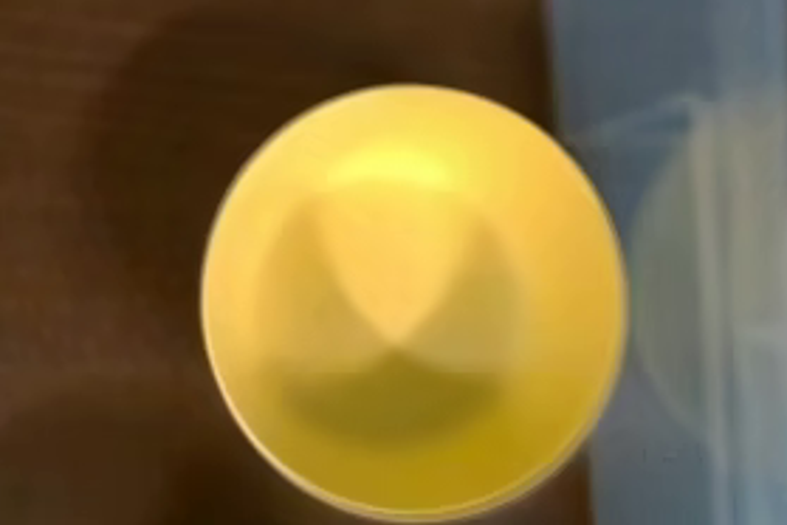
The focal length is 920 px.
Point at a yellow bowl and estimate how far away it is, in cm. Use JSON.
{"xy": [413, 266], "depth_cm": 30.1}
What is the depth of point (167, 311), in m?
0.286
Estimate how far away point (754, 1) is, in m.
0.186
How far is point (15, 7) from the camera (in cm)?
27.8
